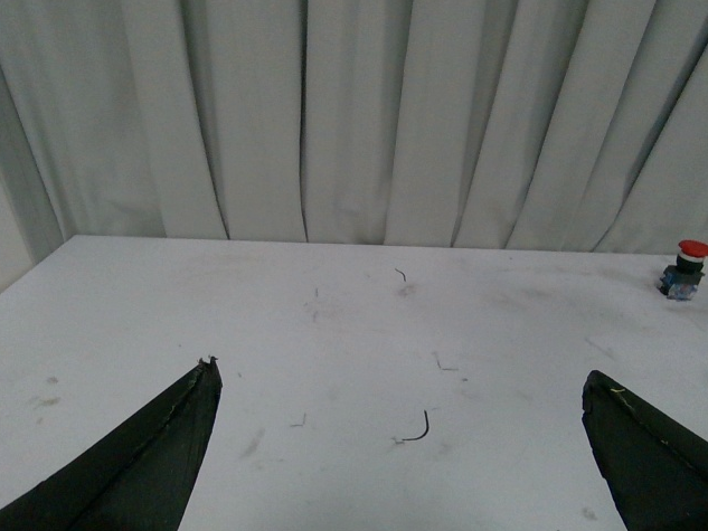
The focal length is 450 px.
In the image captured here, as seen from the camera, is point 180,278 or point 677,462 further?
point 180,278

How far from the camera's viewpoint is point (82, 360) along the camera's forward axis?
467mm

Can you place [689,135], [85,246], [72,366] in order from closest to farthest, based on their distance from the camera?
[72,366] → [689,135] → [85,246]

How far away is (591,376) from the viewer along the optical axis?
0.099 meters

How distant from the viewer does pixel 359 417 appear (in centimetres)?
41.4

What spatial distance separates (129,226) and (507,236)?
0.595 m

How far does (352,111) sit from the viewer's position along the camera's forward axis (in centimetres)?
57.2

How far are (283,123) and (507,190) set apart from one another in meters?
0.327

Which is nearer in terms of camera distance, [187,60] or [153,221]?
[187,60]

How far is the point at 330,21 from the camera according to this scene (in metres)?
0.508

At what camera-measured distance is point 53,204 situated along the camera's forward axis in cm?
65.5

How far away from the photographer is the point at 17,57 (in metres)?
0.540

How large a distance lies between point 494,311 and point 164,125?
0.487 meters

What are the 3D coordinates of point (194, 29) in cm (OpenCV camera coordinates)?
(-18.9, -27.9, 52.8)

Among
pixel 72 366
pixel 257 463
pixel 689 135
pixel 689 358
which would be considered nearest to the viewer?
pixel 257 463

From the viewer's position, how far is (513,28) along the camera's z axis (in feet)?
1.679

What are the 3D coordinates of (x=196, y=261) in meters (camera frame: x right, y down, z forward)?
(-0.229, -0.006, 0.647)

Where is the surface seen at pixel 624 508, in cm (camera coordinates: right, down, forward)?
(5.3, 4.7, 8.5)

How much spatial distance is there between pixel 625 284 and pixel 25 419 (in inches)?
29.03

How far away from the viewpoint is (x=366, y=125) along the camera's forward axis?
58.5 cm

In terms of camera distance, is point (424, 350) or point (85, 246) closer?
point (424, 350)

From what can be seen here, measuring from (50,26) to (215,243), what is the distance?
330 mm

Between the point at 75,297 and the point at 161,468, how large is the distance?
58.3 centimetres
